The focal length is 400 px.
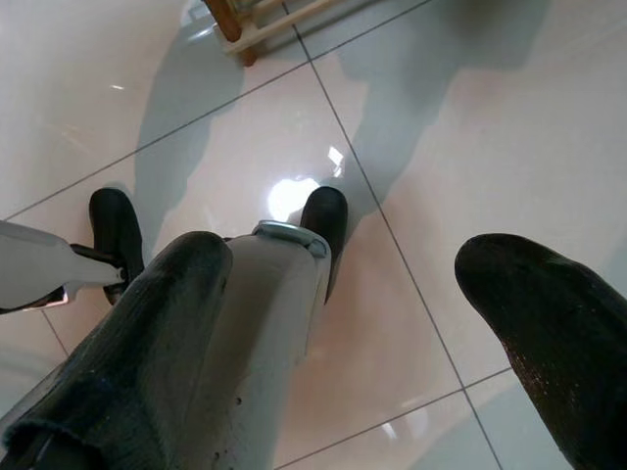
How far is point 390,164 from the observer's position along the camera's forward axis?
584 mm

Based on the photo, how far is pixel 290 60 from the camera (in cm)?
57.6

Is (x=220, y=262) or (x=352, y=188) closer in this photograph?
(x=220, y=262)

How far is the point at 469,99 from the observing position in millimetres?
565

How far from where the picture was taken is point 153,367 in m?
0.06

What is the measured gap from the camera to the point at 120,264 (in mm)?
589

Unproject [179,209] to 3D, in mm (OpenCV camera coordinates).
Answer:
(-208, -36, 615)

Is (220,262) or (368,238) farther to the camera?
(368,238)

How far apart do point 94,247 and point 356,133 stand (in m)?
0.45

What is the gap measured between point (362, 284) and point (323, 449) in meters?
0.29

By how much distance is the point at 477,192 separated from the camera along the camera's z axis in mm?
579

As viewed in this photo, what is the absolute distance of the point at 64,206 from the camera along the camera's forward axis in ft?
2.07

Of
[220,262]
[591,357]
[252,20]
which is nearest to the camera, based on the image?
[591,357]

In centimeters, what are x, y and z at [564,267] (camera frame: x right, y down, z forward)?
(4.9, 0.7, 7.3)

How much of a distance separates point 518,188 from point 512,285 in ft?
1.86

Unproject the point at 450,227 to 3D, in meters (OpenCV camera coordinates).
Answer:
(0.211, -0.007, 0.588)

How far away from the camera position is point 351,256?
23.80 inches

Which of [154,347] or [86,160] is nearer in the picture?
[154,347]

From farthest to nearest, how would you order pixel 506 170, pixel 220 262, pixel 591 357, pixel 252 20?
pixel 506 170 → pixel 252 20 → pixel 220 262 → pixel 591 357

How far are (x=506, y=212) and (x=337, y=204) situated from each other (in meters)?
0.26

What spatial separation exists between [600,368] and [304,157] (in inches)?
21.77

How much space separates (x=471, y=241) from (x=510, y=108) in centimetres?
56.1

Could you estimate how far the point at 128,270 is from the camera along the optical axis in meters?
0.61
